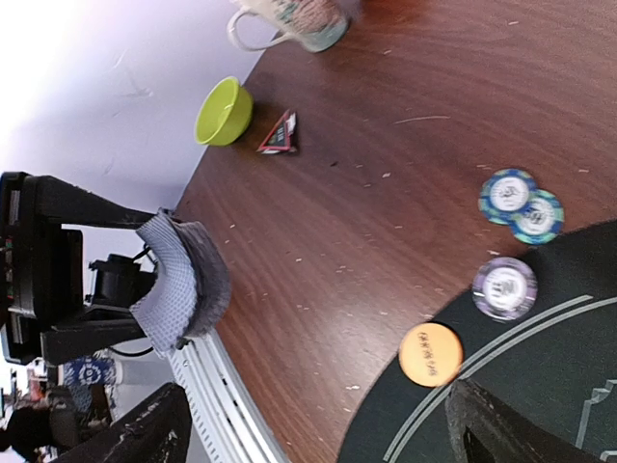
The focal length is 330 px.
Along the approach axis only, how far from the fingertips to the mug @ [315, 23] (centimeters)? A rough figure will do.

36 cm

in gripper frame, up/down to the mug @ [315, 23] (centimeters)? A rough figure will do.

Up 18 cm

